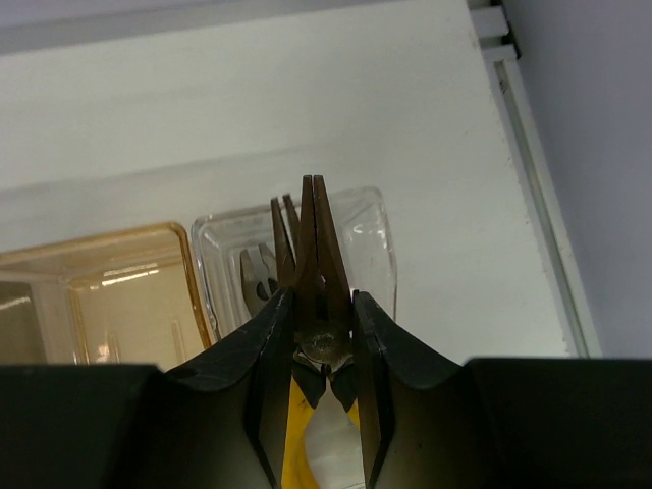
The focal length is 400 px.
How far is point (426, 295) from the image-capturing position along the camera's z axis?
0.239m

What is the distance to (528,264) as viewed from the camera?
0.253 metres

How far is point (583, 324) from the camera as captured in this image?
26.9 cm

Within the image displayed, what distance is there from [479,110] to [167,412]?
0.879 feet

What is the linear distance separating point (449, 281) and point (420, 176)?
6.6 centimetres

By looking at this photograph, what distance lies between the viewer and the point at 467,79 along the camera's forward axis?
26.0cm

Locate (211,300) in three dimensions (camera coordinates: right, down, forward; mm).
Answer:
(-57, 30, 208)

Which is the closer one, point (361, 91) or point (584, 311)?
point (361, 91)

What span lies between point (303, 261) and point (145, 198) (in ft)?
0.395

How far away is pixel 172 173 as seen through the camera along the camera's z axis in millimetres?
222

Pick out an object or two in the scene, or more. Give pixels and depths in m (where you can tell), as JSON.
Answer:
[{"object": "amber bin", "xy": [123, 295], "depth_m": 0.209}, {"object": "clear bin", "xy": [376, 229]}]

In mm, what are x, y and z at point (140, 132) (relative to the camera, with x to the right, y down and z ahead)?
(-102, -61, 222)

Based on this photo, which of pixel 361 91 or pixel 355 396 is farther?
pixel 361 91

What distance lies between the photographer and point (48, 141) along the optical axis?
0.214 metres

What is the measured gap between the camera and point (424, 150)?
0.249 m

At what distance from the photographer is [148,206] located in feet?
0.717

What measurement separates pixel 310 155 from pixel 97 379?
0.213 metres

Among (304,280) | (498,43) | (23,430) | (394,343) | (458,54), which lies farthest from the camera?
(498,43)
